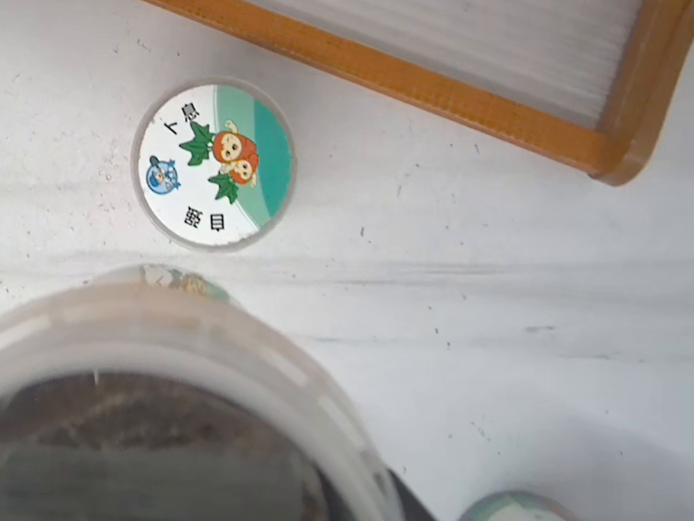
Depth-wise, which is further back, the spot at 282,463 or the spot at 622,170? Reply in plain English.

From the camera's viewpoint, the farther of the spot at 282,463 and the spot at 622,170 is the spot at 622,170.

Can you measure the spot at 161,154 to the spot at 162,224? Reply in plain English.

Measured in 3D, the distance from the spot at 161,154 to the spot at 162,224 is 3.3 cm.

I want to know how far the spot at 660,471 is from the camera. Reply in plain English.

From the look of it, the spot at 660,471 is 42.9 cm from the camera.

